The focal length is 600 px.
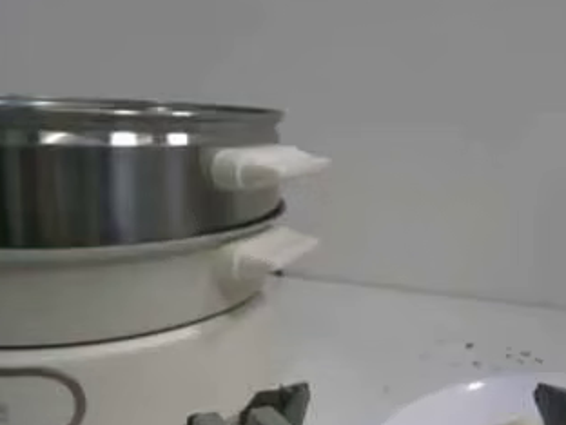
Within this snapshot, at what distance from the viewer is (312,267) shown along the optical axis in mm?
787

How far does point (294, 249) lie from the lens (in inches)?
16.25

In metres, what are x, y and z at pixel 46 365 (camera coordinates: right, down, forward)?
(-0.128, 0.085, 0.351)

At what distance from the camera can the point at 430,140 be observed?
0.697 m

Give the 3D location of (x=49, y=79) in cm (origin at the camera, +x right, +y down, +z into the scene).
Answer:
(-30.8, -17.8, 89.1)

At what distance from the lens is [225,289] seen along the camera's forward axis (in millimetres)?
395

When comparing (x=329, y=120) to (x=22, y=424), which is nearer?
(x=22, y=424)

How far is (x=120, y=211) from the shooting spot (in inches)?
13.49

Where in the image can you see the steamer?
(46,173)

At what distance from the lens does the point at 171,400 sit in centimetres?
38.4

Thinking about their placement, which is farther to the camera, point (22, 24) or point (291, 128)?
point (22, 24)

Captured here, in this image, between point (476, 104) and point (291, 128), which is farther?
point (291, 128)

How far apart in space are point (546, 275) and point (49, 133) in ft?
1.852

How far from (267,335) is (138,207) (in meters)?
0.156

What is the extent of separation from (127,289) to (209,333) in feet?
0.208

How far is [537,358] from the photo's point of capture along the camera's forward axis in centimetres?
53.4

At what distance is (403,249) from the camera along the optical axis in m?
0.735

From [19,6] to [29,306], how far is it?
0.667 m

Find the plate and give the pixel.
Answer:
(436, 411)
